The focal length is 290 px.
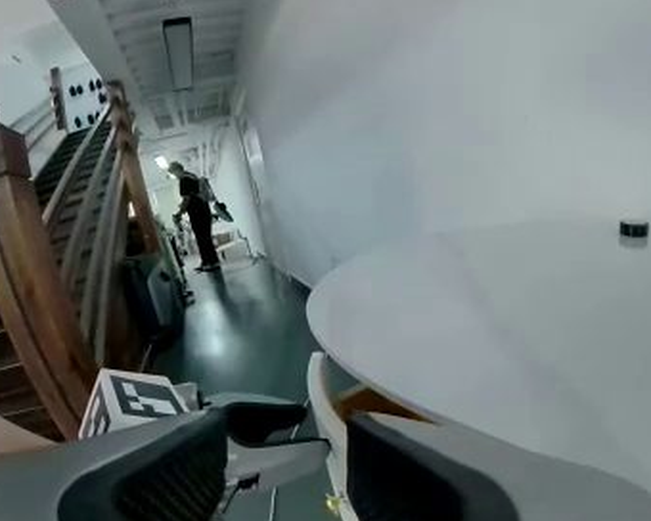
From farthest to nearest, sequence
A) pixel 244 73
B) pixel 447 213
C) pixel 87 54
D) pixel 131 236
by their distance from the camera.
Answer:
pixel 244 73 → pixel 131 236 → pixel 87 54 → pixel 447 213

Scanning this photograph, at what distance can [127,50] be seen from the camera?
196.9 cm

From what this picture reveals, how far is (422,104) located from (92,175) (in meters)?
1.710

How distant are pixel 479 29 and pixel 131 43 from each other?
2837 mm

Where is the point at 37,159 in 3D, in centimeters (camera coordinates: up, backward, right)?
(136.6, -255.4, -366.8)

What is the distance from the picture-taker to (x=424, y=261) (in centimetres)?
46.7

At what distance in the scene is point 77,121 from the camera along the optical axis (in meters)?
4.736

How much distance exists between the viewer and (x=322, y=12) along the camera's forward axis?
113.9 centimetres

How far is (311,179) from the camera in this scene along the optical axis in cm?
186.9

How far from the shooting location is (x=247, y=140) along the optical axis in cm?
334.6

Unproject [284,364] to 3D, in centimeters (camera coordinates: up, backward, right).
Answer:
(-60.3, -159.1, -22.8)

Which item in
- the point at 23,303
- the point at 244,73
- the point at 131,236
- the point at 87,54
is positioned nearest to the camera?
the point at 23,303

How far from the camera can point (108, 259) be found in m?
1.394

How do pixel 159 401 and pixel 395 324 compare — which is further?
pixel 395 324

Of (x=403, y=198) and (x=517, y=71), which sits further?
(x=403, y=198)

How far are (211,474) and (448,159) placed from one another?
942 millimetres

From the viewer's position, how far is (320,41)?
4.060 ft

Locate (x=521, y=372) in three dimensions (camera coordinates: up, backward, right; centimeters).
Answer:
(-7.8, -18.3, 14.2)

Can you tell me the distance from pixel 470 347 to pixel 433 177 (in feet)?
2.635

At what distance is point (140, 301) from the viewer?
182.8 cm

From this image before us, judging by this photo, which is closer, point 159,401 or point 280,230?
point 159,401

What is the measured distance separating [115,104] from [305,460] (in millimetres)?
3099

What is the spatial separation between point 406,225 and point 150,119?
4025mm
